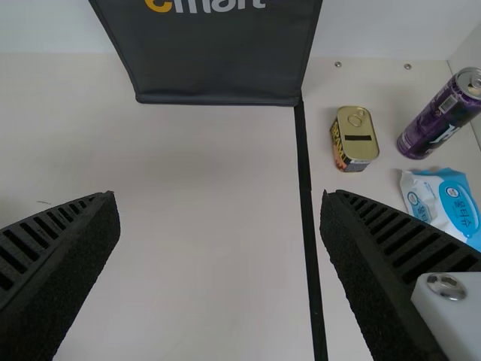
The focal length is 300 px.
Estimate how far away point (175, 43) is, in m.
0.430
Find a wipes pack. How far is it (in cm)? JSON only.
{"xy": [438, 198], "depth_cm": 41.2}
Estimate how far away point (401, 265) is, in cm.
7.5
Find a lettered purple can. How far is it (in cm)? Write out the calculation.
Pixel: (456, 104)
Endpoints: (430, 102), (459, 128)
Span in the image = sqrt((459 - 430)**2 + (128 - 102)**2) = 39 px
Actual span ~ 5.3 cm
Distance from the camera = focal length * actual span / span in the image = 300 * 5.3 / 39 = 40.8 cm
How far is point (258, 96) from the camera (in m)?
0.531
